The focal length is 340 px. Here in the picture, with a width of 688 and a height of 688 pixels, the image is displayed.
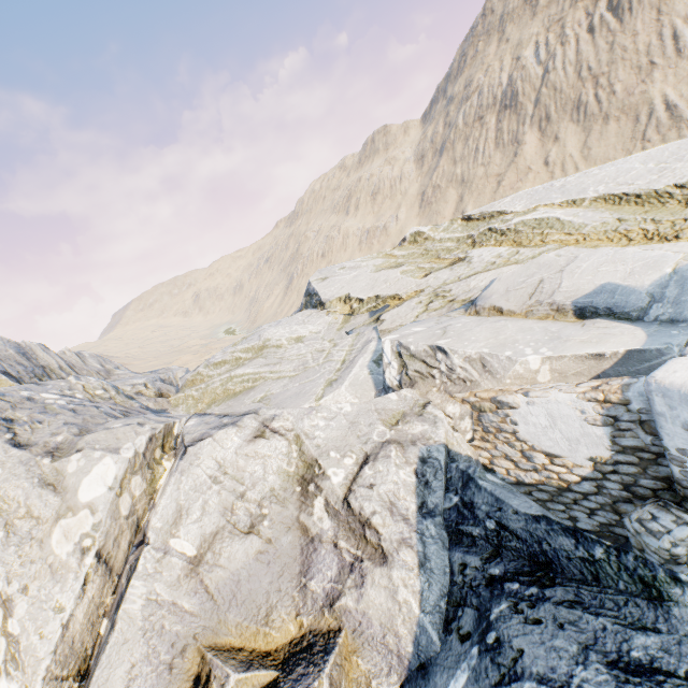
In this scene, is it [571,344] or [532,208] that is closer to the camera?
[571,344]

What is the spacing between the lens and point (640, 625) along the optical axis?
3494mm

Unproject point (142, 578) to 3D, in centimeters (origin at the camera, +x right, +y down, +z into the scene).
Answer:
(-311, 362, 530)

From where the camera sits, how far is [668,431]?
14.9 ft

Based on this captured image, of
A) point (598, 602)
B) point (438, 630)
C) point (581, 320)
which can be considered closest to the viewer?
point (598, 602)

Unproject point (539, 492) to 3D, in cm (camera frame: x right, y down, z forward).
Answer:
(383, 292, 676)

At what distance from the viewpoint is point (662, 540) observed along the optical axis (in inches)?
182

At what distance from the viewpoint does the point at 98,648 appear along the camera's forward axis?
552 centimetres

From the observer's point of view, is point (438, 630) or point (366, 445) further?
point (366, 445)

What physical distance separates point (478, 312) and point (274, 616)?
8.00 meters

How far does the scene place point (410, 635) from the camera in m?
4.41

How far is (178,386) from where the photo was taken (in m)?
20.3

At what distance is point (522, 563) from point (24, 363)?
67.6 ft

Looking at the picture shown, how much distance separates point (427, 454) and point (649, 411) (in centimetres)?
320

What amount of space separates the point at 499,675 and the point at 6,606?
22.1 feet

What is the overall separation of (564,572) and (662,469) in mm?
2295

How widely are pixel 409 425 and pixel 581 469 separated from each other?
2958mm

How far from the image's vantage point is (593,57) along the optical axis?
4109 centimetres

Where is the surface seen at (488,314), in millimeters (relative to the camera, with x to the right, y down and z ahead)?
(3842, -786, 9141)

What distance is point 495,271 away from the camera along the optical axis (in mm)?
11992

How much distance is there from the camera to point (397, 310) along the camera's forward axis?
41.7 feet

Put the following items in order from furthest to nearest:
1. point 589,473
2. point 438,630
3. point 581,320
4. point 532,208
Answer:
point 532,208 → point 581,320 → point 589,473 → point 438,630

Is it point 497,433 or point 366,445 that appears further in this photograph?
point 497,433
